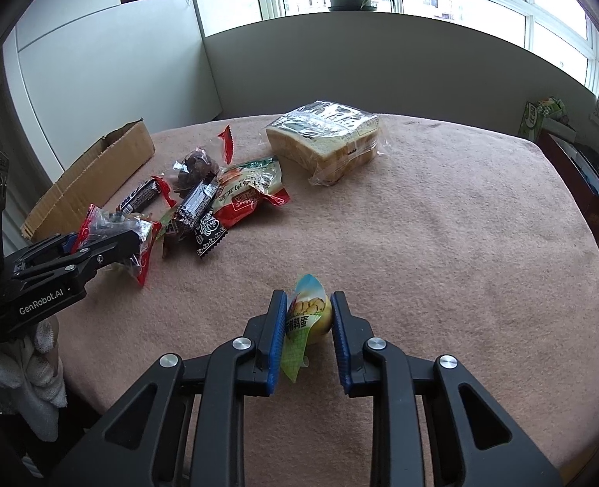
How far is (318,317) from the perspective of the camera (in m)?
0.099

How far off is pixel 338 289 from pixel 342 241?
0.038 meters

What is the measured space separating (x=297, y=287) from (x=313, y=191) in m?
0.109

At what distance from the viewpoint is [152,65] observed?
0.427 m

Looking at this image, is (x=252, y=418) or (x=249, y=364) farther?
(x=252, y=418)

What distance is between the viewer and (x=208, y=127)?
0.344 m

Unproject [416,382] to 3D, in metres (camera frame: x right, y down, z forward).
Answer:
(0.038, 0.046, 0.062)

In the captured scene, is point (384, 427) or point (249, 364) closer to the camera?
point (384, 427)

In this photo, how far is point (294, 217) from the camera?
18.7 cm

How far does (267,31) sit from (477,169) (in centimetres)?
72.4

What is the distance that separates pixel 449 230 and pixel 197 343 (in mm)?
188

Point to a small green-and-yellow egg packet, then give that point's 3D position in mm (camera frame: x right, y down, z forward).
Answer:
(306, 314), at (3, 30, 101)

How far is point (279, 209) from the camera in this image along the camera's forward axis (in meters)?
0.195

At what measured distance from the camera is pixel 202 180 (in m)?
0.198

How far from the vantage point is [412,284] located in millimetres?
132

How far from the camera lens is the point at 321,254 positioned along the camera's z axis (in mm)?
158

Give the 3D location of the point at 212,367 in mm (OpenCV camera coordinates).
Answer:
(-27, 39, 64)

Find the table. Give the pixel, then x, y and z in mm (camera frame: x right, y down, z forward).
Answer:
(440, 263), at (92, 14, 138)

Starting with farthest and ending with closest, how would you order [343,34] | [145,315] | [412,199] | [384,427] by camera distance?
1. [343,34]
2. [412,199]
3. [145,315]
4. [384,427]
